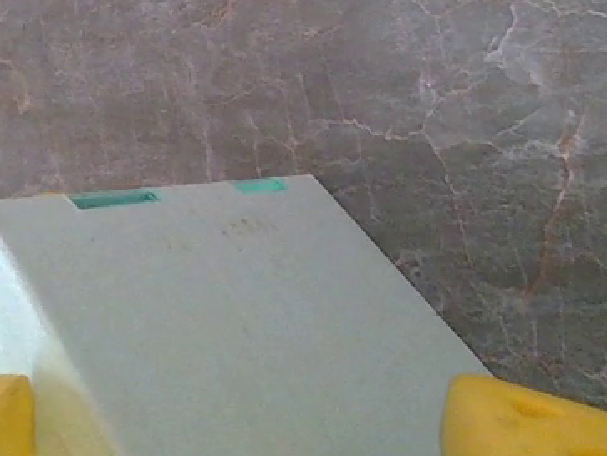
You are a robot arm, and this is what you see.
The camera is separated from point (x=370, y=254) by 16.6 centimeters.
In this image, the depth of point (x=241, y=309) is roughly 12.0 centimeters.
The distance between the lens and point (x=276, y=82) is 18.1 centimeters.
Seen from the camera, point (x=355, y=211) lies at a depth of 17.4 centimeters.
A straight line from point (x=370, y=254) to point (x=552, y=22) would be 6.7 centimeters long.
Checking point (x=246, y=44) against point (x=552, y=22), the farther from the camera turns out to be point (x=246, y=44).
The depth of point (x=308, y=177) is 17.7 centimeters.
